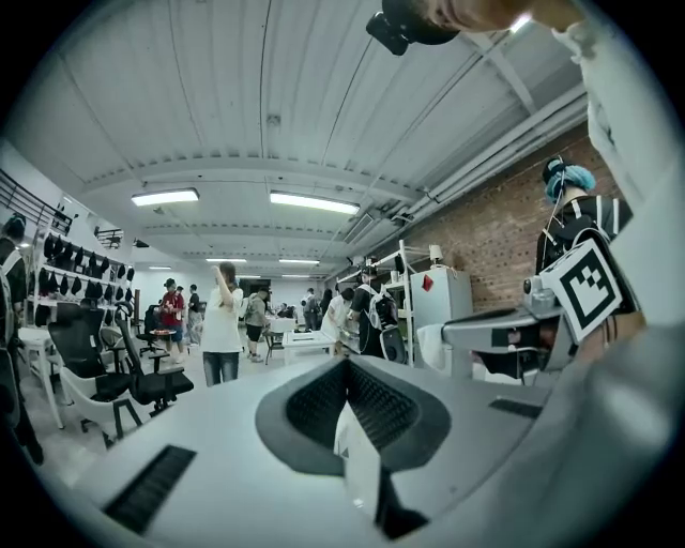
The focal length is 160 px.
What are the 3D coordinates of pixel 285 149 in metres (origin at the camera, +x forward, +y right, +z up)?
(1.496, -0.649, 1.422)

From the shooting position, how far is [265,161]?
1.554 m

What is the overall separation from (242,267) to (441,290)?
5173 mm

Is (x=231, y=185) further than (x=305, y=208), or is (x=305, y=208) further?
(x=305, y=208)

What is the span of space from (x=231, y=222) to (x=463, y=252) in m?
4.132

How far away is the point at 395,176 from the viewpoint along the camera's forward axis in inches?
78.48

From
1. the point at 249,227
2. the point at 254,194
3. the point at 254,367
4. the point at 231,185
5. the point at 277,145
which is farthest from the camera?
the point at 249,227

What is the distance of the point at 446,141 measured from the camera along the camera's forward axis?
133.9cm

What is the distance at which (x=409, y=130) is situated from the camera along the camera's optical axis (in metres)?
1.257

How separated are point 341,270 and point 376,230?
2.158 m

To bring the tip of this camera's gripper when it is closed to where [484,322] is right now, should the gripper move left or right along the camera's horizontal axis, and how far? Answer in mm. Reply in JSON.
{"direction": "right", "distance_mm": 143}

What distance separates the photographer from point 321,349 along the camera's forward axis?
6.801 ft

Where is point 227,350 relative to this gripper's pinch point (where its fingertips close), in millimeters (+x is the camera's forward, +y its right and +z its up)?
(966, -943, -563)

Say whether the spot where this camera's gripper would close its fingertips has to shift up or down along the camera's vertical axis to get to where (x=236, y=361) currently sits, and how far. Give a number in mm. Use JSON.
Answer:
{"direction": "down", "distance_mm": 688}

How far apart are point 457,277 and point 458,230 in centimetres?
77.8

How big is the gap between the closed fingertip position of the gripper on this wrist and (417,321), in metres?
1.948

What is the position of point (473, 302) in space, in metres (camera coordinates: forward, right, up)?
(1.638, 1.595, -0.336)

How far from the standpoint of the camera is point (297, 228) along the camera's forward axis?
3.484m

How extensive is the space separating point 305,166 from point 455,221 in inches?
82.36

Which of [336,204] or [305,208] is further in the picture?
[305,208]

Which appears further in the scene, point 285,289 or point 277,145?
point 285,289

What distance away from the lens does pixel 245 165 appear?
146.9cm

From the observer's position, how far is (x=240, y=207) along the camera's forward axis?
2454mm

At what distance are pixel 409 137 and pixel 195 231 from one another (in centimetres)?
426.5

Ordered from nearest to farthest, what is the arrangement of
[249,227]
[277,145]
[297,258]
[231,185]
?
[277,145] < [231,185] < [249,227] < [297,258]

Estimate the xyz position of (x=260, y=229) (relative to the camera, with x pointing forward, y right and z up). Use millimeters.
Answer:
(3252, -1801, 997)

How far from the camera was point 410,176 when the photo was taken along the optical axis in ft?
6.479
